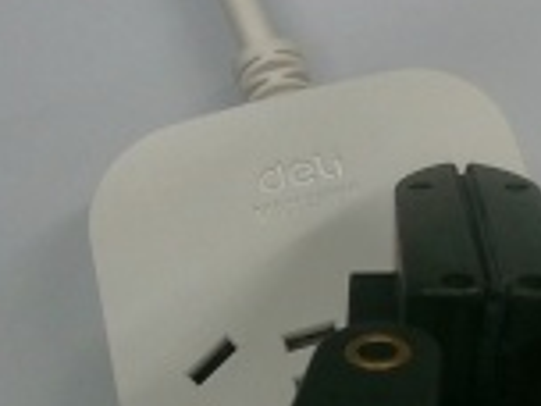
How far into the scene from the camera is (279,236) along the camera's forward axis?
0.378 ft

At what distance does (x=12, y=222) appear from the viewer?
0.515 ft

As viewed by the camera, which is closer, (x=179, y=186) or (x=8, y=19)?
(x=179, y=186)

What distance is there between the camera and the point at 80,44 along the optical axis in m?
0.171

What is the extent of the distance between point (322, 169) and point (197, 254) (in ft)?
0.074

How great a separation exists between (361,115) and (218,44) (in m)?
0.055

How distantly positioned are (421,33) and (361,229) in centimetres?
6.9

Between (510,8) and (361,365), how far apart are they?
4.66 inches

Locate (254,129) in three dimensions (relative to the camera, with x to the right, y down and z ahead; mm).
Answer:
(-2, -11, 122)

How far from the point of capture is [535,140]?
153mm

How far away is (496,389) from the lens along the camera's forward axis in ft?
0.253

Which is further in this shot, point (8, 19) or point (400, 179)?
point (8, 19)

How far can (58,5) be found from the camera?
0.176 m

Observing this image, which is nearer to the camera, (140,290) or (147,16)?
(140,290)

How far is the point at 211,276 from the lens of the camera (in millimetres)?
114

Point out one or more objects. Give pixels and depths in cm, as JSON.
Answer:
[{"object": "white power strip", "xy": [240, 222], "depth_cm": 11.7}]

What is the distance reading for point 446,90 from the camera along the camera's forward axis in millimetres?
121

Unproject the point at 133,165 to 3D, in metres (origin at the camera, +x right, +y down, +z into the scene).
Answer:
(-0.020, -0.005, 0.123)
